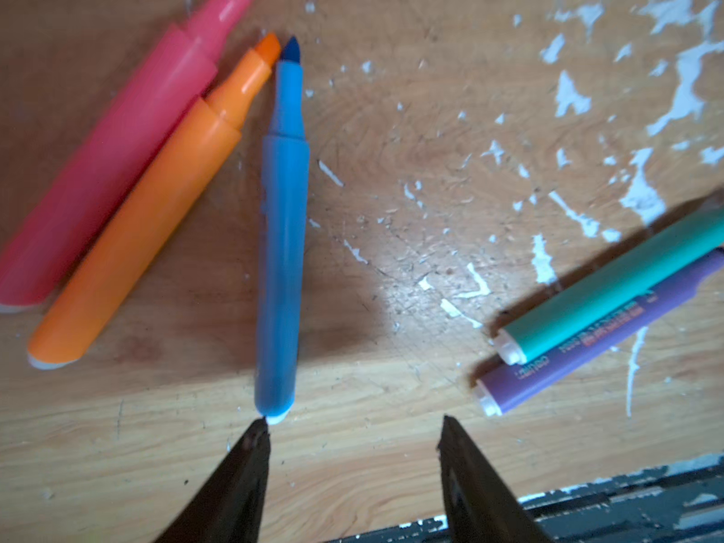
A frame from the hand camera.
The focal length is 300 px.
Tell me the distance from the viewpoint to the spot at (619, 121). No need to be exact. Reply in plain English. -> About 12 cm.
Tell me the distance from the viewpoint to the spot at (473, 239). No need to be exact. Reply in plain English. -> About 12 cm.
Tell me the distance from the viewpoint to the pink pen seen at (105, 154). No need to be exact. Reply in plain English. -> About 8 cm.
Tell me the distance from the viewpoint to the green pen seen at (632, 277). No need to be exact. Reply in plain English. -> About 13 cm.
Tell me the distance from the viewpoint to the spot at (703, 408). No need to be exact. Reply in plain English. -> About 18 cm.
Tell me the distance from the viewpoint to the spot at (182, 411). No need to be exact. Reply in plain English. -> About 12 cm.
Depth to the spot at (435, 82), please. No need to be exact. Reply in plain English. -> 10 cm, roughly.
